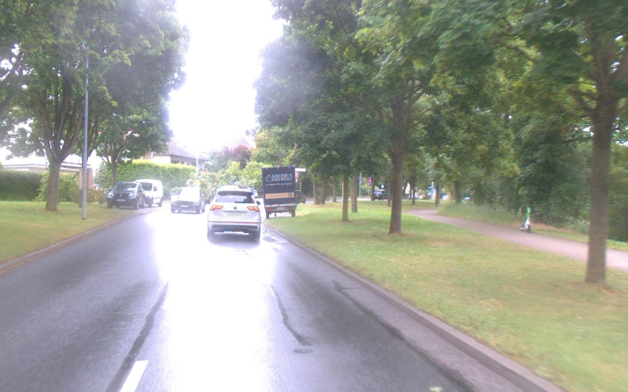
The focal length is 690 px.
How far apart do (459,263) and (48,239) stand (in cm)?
1090

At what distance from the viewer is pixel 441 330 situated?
305 inches

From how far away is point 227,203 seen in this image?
72.9ft

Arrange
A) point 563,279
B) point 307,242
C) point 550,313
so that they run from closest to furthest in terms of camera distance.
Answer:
point 550,313, point 563,279, point 307,242

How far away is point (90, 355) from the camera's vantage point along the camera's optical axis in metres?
6.51

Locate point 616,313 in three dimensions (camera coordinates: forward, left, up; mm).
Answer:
(8166, -3539, -1312)

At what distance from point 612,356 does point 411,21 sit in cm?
681

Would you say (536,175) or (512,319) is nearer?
(512,319)

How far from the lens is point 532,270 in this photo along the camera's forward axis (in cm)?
1325

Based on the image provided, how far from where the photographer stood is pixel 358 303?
32.6 ft

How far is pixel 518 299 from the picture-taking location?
938 centimetres

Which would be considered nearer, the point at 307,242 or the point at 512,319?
the point at 512,319

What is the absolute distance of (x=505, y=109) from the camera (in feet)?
71.8

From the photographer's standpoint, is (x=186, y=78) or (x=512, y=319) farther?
(x=186, y=78)

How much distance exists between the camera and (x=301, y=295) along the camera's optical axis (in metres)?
10.6

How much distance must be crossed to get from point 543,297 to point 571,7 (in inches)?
145

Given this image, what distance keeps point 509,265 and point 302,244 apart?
7426mm

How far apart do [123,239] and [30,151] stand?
15287mm

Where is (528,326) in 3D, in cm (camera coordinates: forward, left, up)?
(729, -225, -130)

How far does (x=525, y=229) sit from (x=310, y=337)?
25329 millimetres

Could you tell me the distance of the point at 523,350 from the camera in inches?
251

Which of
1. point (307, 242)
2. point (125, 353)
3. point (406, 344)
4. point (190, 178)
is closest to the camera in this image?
point (125, 353)

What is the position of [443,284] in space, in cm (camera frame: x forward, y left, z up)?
(1085, -202, -132)
